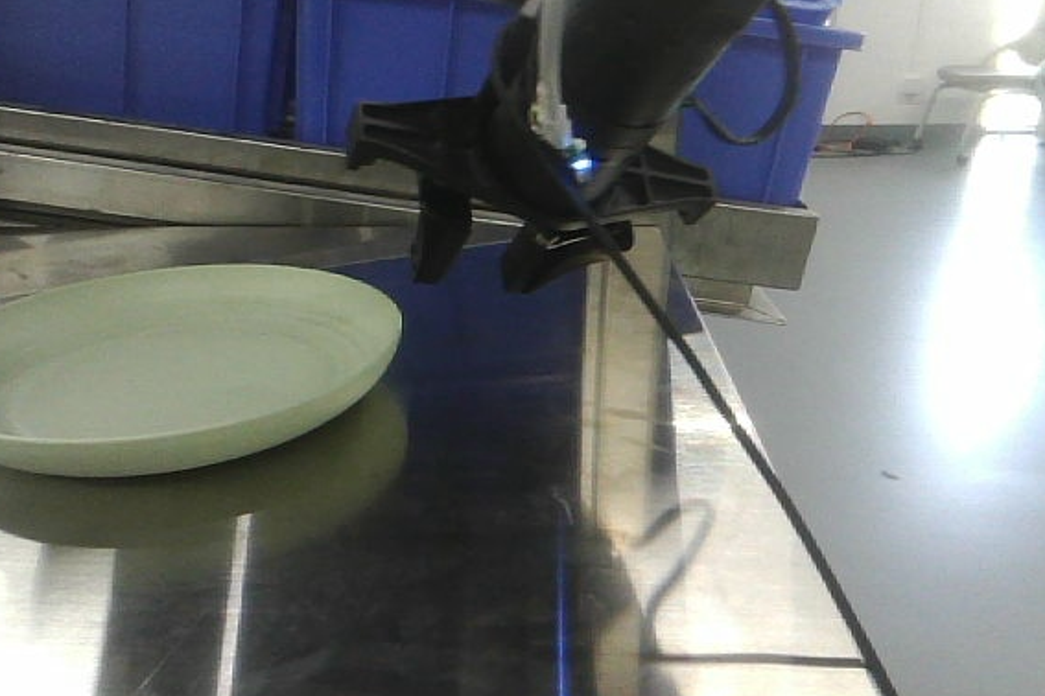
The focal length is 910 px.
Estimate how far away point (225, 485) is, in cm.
38.1
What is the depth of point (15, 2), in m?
0.811
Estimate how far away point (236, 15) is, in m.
0.827
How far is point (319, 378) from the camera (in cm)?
45.5
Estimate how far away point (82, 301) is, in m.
0.514
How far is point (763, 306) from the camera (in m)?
0.849
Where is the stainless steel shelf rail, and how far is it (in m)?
(37, 159), 0.766 m
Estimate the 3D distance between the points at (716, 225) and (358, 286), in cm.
39.5
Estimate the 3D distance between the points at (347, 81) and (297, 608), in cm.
59.7
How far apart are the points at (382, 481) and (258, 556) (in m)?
0.070
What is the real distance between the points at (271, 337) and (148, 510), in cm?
15.9
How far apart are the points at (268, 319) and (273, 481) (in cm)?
16.7
